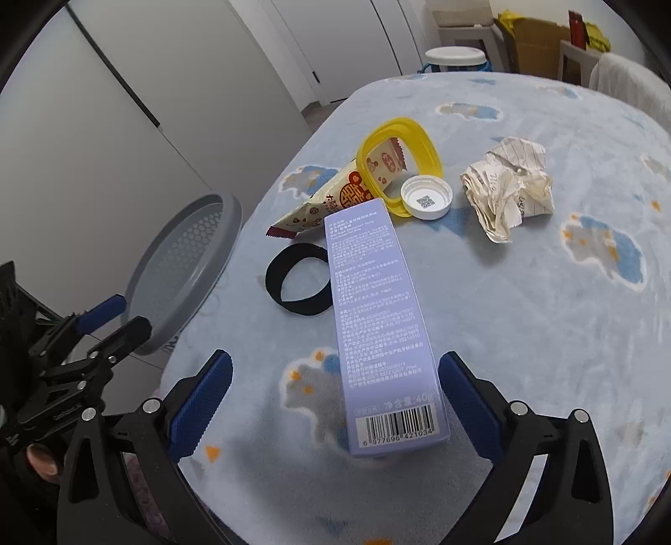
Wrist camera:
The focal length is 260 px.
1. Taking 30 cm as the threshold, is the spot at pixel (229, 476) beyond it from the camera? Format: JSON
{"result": false}
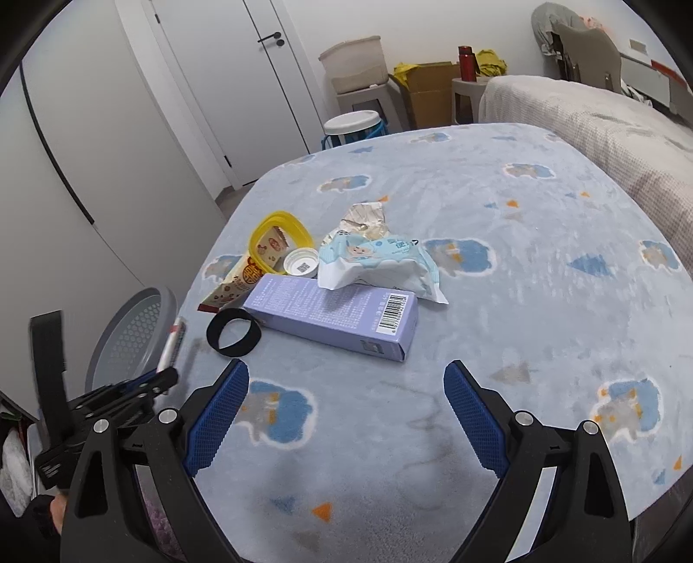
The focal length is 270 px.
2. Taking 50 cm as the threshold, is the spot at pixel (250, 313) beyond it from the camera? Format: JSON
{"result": false}
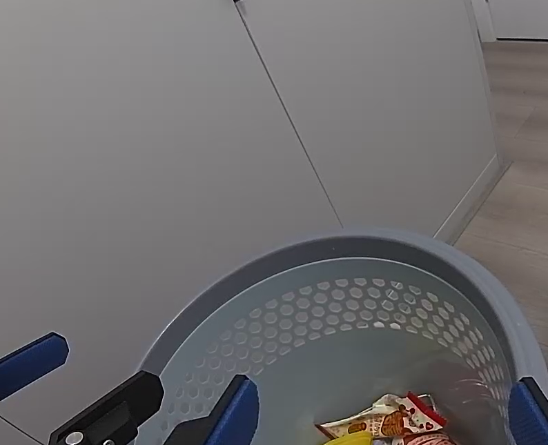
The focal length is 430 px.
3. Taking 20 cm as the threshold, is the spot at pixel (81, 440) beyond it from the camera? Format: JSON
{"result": false}
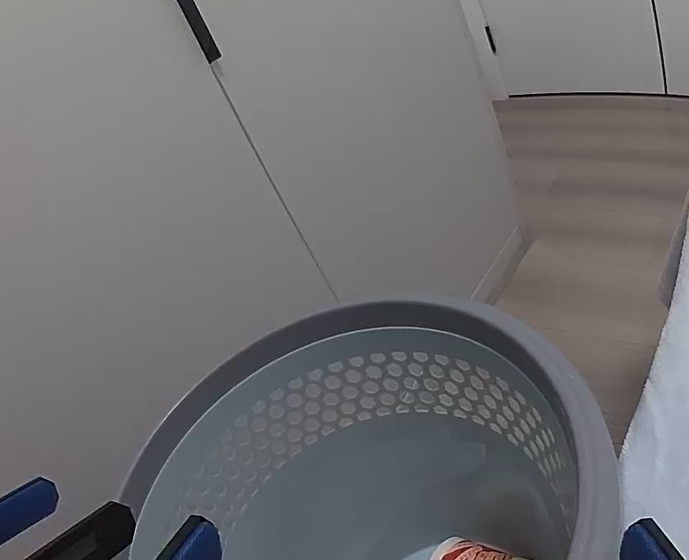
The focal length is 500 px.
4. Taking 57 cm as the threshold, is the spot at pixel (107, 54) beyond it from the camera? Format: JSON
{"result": false}
